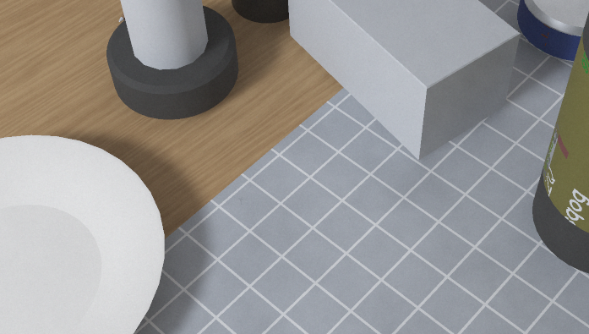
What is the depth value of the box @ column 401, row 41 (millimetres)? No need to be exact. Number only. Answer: 580
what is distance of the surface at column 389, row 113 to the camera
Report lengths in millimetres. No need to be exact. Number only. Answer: 615
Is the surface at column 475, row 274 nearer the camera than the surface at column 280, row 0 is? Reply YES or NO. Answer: YES.
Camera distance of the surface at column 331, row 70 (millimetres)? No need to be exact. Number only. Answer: 658
